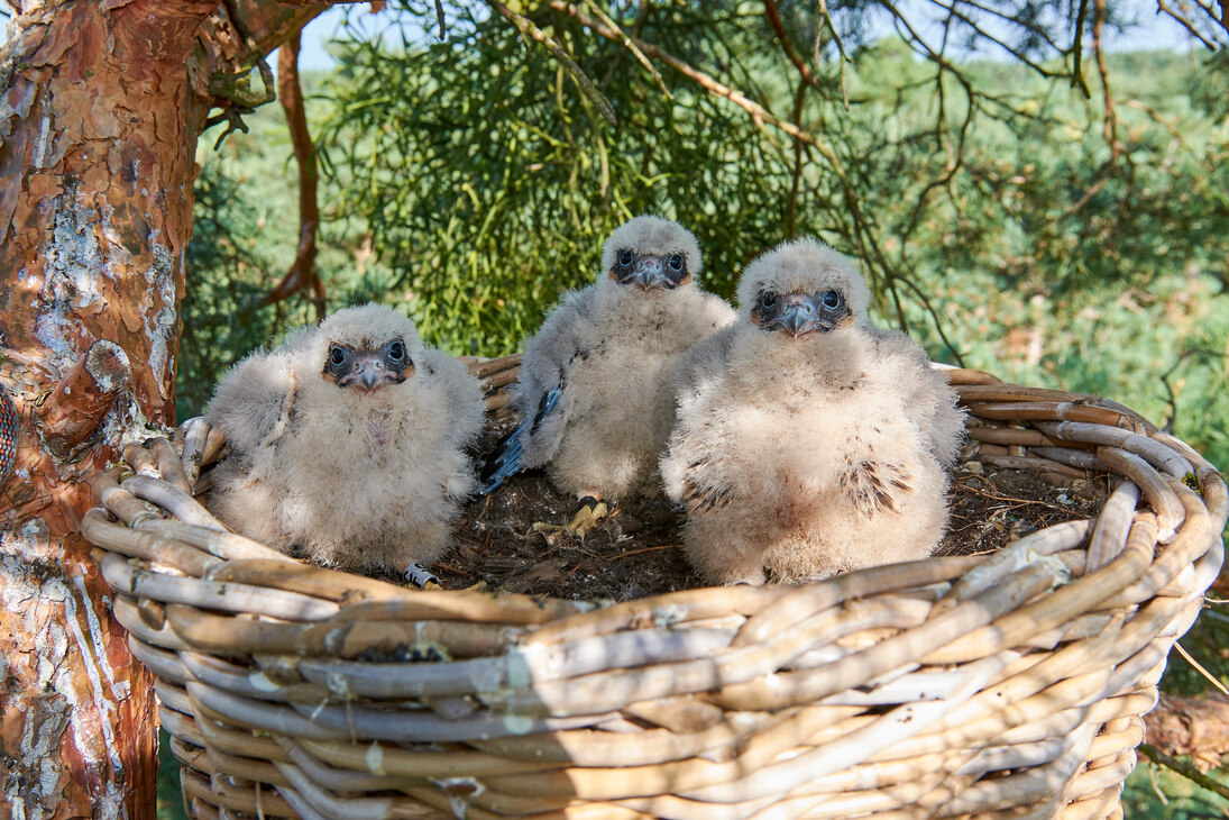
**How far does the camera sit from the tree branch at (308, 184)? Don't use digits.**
One hundred twenty-one centimetres.

